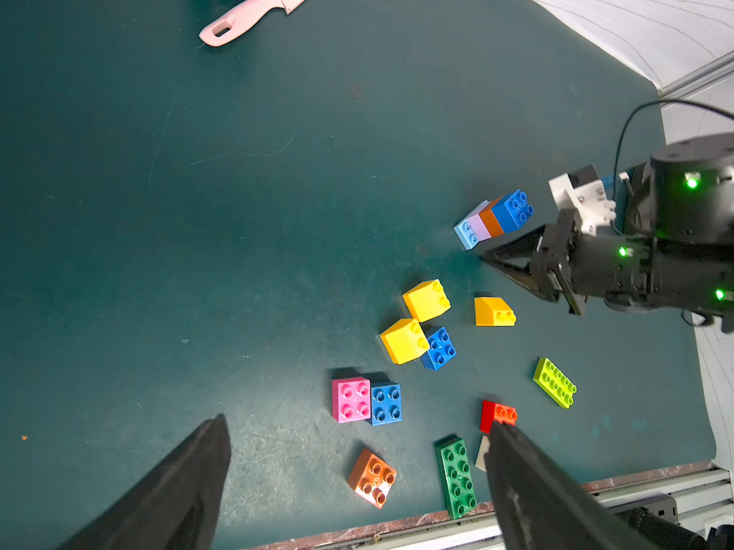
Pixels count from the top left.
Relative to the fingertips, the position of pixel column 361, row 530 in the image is lower.
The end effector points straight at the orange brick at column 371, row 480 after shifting 11 mm right and 191 mm down.
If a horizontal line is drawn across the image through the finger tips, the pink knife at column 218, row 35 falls above it.
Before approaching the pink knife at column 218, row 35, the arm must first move 132 mm left and 141 mm up.
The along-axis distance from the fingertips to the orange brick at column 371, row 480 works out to 102 mm.
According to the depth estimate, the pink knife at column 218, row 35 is 288 mm from the camera.
